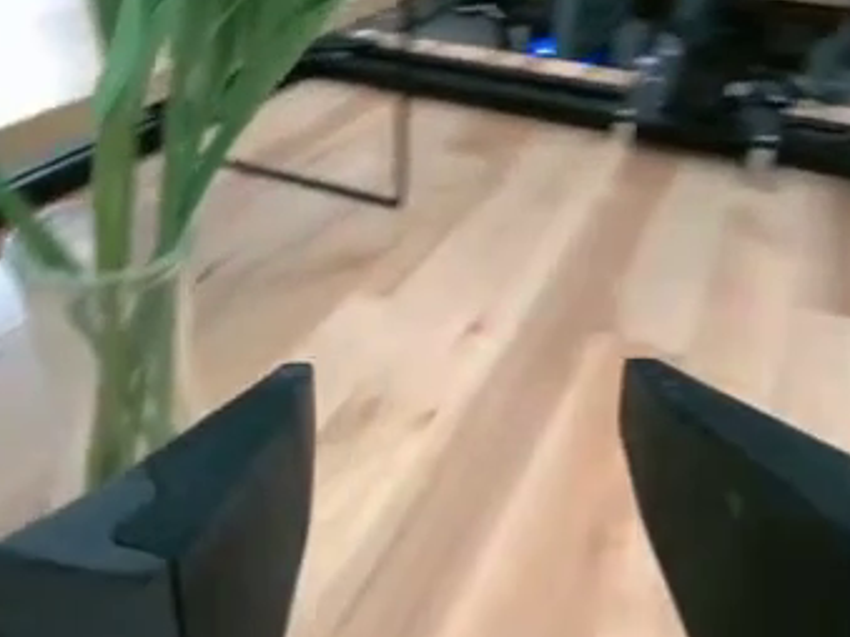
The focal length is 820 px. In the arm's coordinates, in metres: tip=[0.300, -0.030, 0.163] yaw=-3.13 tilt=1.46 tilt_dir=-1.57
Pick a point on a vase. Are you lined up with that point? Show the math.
Vase: at (104, 319)
Spot straight below the gripper: below the image
Offset right in the image ≈ -0.080 m
Offset up in the image ≈ 0.081 m
Image right, in the arm's axes = (cos(yaw), sin(yaw)) = (cos(-3.13), sin(-3.13)) = (-1.000, -0.012)
Image up, in the arm's axes = (-sin(yaw), cos(yaw)) = (0.012, -1.000)
Move = offset right × image right + offset up × image up = -0.080 × (-1.000, -0.012) + 0.081 × (0.012, -1.000) = (0.081, -0.080) m
Goal = tip + move = (0.300, -0.030) + (0.081, -0.080) = (0.381, -0.110) m
Distance to move = √(0.081² + (-0.080)²) = 0.114 m
Lined up (within 0.02 m)? 0.114 ≥ 0.02, so no
